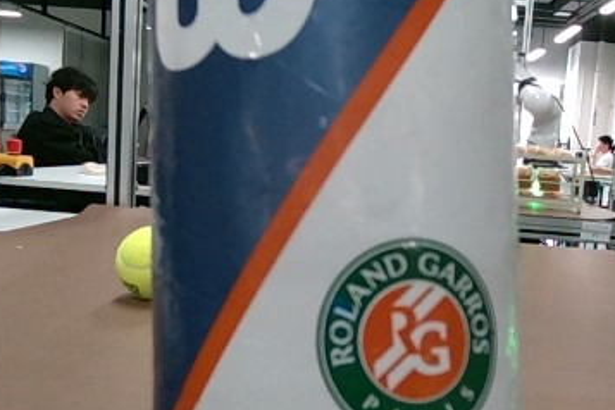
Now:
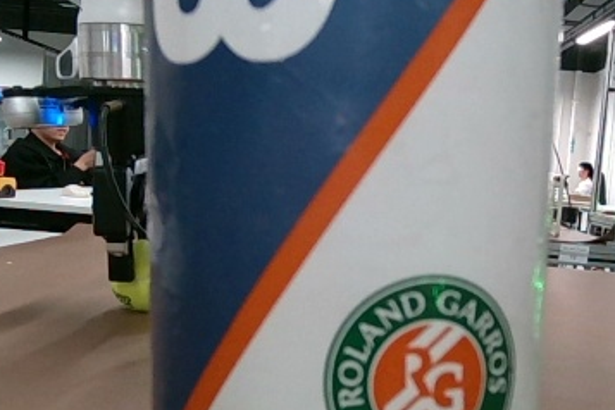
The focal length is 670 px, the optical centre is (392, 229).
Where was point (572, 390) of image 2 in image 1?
[597, 387]
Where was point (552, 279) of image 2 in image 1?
[571, 261]
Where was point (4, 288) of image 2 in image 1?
[13, 275]
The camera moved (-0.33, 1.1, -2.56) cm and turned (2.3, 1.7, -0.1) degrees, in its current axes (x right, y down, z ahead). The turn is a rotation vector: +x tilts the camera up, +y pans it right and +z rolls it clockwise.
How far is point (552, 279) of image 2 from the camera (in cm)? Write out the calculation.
In image 1: (571, 261)
Lens distortion: small
Corrected for the turn = (571, 261) rotated by (-2.3, -1.7, 0.1) degrees = (550, 288)
Disparity in y = 288 - 279 = 9 px, too small to triangulate
Estimated depth: about 104.3 cm
